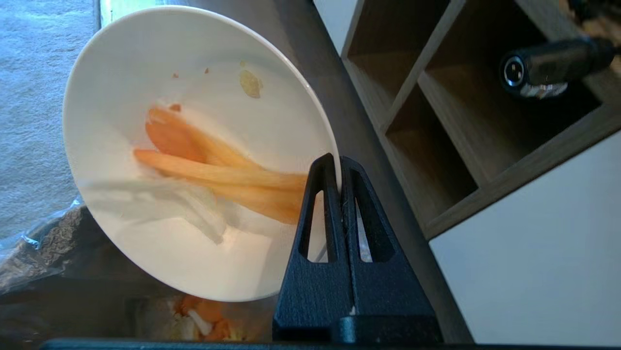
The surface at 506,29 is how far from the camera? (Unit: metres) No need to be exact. 0.37 metres.
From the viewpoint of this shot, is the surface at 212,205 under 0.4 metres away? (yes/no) Yes.
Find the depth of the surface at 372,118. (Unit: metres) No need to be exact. 0.57 metres.
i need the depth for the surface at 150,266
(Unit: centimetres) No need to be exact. 14 centimetres.
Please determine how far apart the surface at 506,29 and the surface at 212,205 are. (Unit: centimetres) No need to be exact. 41 centimetres.
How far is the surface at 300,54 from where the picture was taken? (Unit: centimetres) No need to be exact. 81 centimetres.
